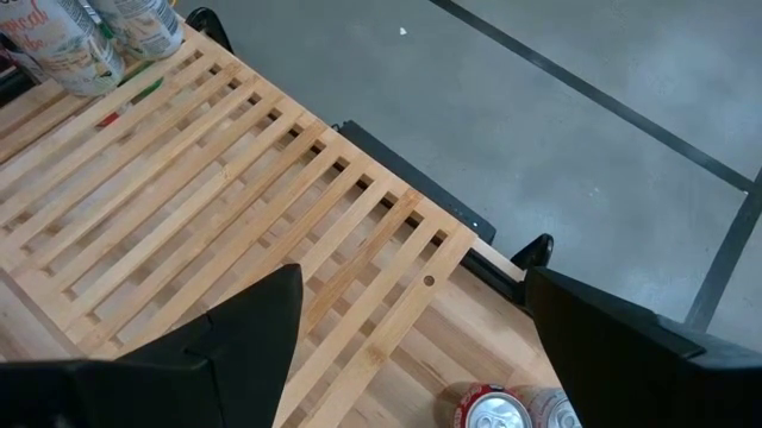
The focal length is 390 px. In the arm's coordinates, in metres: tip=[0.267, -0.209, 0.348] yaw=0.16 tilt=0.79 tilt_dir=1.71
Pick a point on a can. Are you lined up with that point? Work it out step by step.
Can: at (49, 25)
Going straight down, the gripper lands at: (396, 347)
Error right in the image: about -0.262 m
Error up in the image: about 0.217 m
Image right, in the arm's axes = (cos(yaw), sin(yaw)) = (cos(0.16), sin(0.16)) = (0.987, 0.159)
Image up, in the arm's axes = (-sin(yaw), cos(yaw)) = (-0.159, 0.987)
Move = error right * image right + error up * image up = -0.262 * (0.987, 0.159) + 0.217 * (-0.159, 0.987) = (-0.293, 0.173) m
Target = tip + move = (0.267, -0.209) + (-0.293, 0.173) = (-0.026, -0.036) m
Distance to move = sqrt((-0.293)^2 + 0.173^2) = 0.340 m
Lined up (within 0.02 m)? 0.340 >= 0.02, so no
